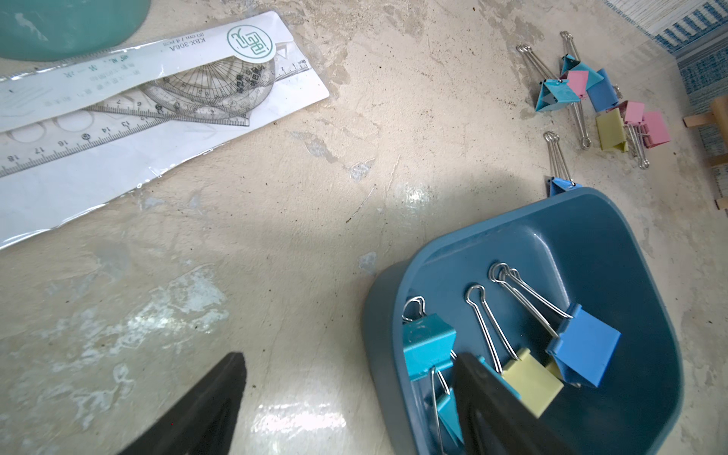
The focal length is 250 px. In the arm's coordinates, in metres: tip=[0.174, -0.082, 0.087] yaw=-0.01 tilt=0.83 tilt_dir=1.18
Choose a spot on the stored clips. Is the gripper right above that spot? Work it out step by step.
Stored clips: at (587, 347)
Where the gripper would land: (312, 340)
Gap right in the picture ≈ 0.203 m
Gap up in the picture ≈ -0.010 m
Picture right, in the arm's axes = (cos(yaw), sin(yaw)) = (cos(-0.01), sin(-0.01)) = (1.000, -0.010)
Picture up, in the arm's axes = (-sin(yaw), cos(yaw)) = (0.010, 1.000)
Move = gap right × picture right + gap up × picture up = 0.203 × (1.000, -0.010) + (-0.010) × (0.010, 1.000) = (0.203, -0.012) m
Target = tip + move = (0.174, -0.082) + (0.203, -0.012) = (0.377, -0.094) m
Distance to move = √(0.203² + (-0.012)²) = 0.203 m
Lined up (within 0.02 m)? 0.203 ≥ 0.02, so no
